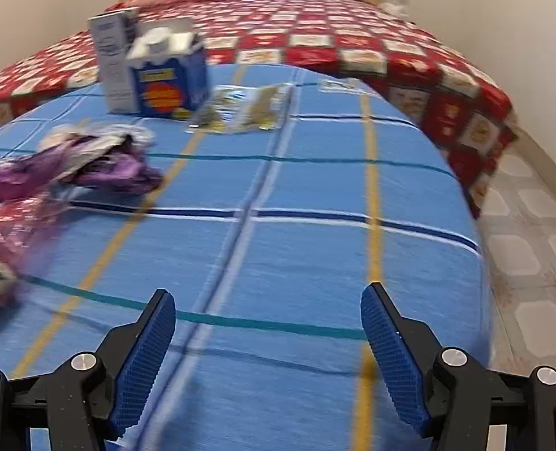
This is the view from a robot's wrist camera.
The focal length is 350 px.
**Report the depth value at pixel [420, 353]. Measure in centimeters. Number only.**
7.9

**What's the distance between pixel [222, 251] and pixel [298, 241]? Measure in centimeters. Number only.**
4.4

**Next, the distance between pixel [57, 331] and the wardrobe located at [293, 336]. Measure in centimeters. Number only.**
Not in view.

**50 centimetres — is the blue carton closer than that to the camera?**
Yes.

